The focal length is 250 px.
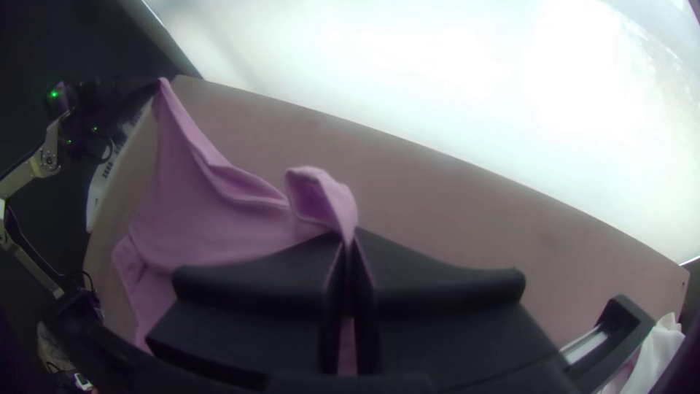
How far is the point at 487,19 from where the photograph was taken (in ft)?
0.720

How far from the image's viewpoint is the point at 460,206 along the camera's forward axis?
0.208 metres

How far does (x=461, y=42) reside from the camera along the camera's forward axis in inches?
10.44

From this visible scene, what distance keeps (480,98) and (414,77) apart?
0.103 meters

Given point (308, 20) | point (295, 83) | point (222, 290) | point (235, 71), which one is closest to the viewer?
point (222, 290)

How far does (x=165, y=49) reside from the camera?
107.8 centimetres

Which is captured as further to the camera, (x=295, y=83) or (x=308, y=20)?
(x=295, y=83)

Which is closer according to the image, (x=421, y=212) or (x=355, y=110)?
(x=421, y=212)

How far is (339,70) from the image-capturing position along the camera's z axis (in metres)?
0.430

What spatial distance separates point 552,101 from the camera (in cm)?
22.4

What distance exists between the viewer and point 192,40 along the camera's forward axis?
0.668 metres

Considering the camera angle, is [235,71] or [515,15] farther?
[235,71]

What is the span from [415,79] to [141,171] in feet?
1.941

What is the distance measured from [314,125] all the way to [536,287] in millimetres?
296

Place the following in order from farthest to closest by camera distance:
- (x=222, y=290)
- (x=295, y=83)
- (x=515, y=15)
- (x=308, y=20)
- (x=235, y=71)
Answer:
1. (x=235, y=71)
2. (x=295, y=83)
3. (x=308, y=20)
4. (x=515, y=15)
5. (x=222, y=290)

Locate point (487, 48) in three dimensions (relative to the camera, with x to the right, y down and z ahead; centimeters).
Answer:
(16.6, -14.5, 24.7)

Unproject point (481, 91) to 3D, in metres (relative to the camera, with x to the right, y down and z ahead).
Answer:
(0.173, -0.100, 0.289)

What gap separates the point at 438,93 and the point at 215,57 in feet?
2.231

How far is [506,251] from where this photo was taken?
177mm

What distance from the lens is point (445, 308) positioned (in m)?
0.037

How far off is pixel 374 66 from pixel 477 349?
39.9 cm

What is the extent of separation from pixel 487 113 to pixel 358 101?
23.3 centimetres

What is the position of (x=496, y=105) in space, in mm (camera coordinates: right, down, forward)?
(191, -81, 283)
